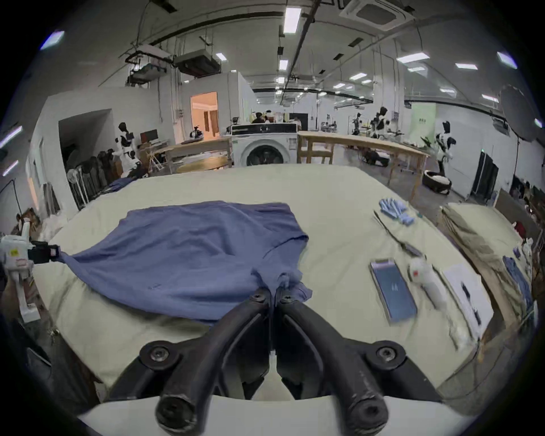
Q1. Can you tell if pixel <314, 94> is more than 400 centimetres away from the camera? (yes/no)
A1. yes

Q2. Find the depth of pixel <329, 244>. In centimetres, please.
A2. 36.1

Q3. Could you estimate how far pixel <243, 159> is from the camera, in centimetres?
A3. 141.0

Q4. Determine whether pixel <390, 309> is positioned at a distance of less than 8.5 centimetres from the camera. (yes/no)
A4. no

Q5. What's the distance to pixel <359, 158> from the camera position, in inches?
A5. 161.4

